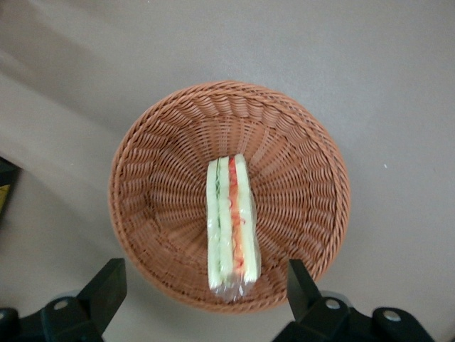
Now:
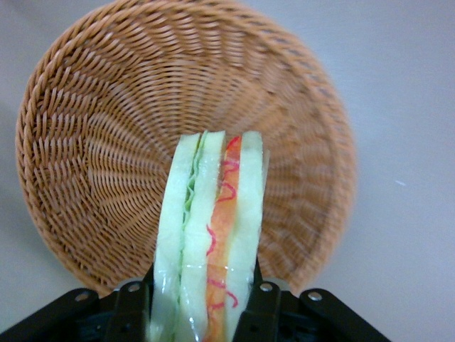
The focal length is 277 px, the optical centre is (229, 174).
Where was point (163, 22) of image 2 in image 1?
[192, 104]
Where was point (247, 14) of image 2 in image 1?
[246, 87]
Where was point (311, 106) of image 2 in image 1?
[303, 132]
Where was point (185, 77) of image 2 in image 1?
[211, 132]
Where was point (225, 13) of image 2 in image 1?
[231, 91]
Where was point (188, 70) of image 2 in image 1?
[212, 128]
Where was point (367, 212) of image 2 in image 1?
[368, 193]
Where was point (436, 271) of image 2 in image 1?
[436, 225]
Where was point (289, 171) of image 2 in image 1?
[302, 178]
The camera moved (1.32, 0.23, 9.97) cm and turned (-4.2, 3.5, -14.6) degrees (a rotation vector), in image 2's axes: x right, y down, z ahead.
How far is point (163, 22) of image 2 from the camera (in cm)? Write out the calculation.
Same point in image 1: (192, 104)
Lens distortion: small
With the camera's turn undone = (192, 104) rotated by (4.2, -3.5, 14.6) degrees = (196, 72)
Parallax in y = 72 − 22 = 50 px
Pixels from centre = 72 − 174 = -102 px
Depth = (focal length × move down − pixels from centre × move ahead) ÷ parallax = (277 × 0.23 − (-102) × 9.97) ÷ 50 = (63.71 − (-1016.94)) ÷ 50 = 1080.65 ÷ 50 = 21.6 cm
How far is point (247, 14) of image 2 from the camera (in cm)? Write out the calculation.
Same point in image 1: (246, 87)
Lens distortion: small
With the camera's turn undone = (246, 87) rotated by (4.2, -3.5, 14.6) degrees = (254, 70)
Parallax in y = 70 − 14 = 56 px
Pixels from centre = 70 − 174 = -104 px
Depth = (focal length × move down − pixels from centre × move ahead) ÷ parallax = (277 × 0.23 − (-104) × 9.97) ÷ 56 = (63.71 − (-1036.88)) ÷ 56 = 1100.59 ÷ 56 = 19.7 cm
